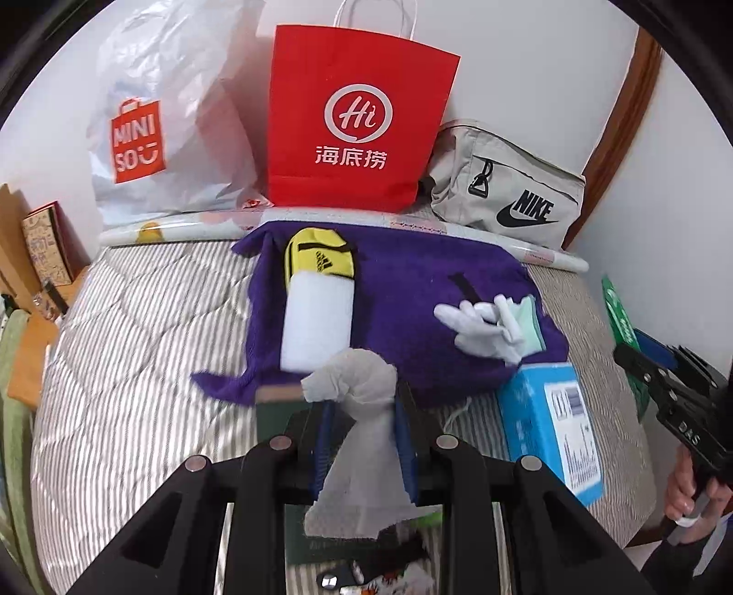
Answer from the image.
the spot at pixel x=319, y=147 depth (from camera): 12.6 inches.
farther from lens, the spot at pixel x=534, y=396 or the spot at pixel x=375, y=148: The spot at pixel x=375, y=148.
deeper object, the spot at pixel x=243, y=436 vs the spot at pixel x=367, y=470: The spot at pixel x=243, y=436.
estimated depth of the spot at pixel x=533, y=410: 8.3 inches.
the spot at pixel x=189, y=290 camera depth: 10.9 inches.
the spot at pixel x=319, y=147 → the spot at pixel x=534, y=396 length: 15.0 inches.
